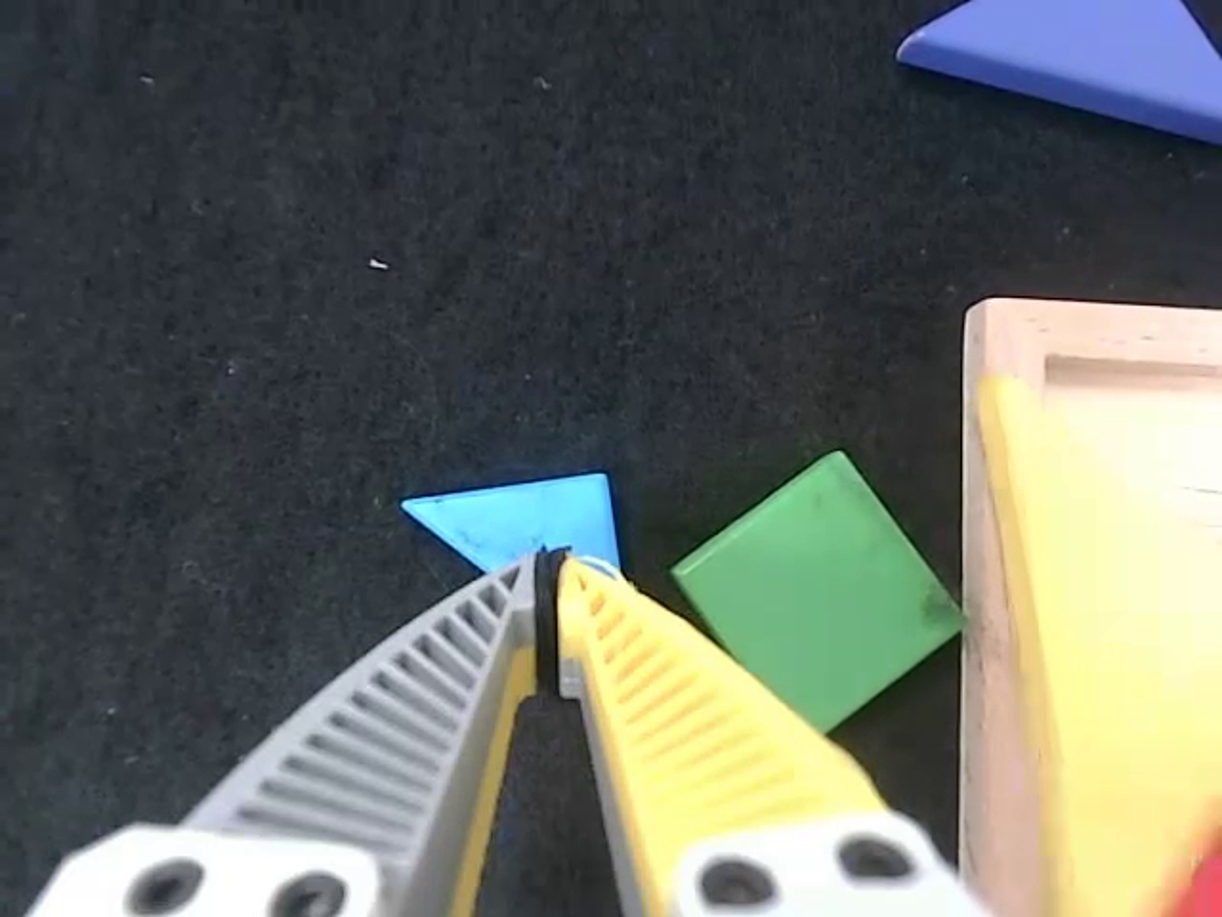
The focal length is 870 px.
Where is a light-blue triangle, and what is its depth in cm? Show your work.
Position in the image: (526, 522)
Edge pixels: (443, 542), (613, 518)
Span in pixels = √((613 − 443)² + (542 − 518)²) = 172 px
Real span ≈ 2.8 cm
Distance = focal length × real span / span in pixels = 870 × 2.8 / 172 = 14.2 cm
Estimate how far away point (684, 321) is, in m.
0.15
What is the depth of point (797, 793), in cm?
8.1
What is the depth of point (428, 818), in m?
0.08
